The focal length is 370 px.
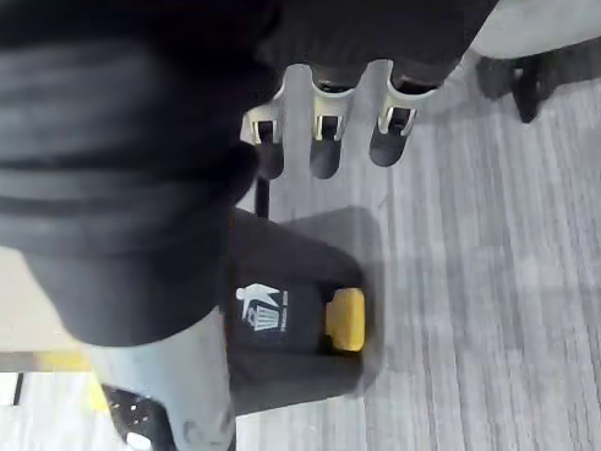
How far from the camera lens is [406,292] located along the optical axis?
73.0 centimetres

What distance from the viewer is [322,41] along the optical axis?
7.4 centimetres

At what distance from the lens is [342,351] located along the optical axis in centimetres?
67.6

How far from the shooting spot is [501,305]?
612mm

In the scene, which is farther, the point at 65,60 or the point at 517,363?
the point at 517,363

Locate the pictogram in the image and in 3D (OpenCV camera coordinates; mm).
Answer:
(260, 308), at (-57, 115, 503)

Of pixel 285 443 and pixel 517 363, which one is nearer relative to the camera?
pixel 517 363

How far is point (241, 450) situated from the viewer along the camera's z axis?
975mm

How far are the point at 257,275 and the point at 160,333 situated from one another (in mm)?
455

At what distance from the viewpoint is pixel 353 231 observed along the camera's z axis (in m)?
0.863

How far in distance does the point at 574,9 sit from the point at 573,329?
411 mm

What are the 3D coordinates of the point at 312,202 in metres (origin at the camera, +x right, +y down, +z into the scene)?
(0.030, -0.059, 0.982)

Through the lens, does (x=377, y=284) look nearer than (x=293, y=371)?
No

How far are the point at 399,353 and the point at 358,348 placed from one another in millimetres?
108

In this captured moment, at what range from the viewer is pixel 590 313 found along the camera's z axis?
21.00 inches

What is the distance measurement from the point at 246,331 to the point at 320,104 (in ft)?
1.285

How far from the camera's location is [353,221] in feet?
2.850

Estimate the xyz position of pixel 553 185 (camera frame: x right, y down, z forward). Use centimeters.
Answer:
(39.3, -6.1, 60.2)
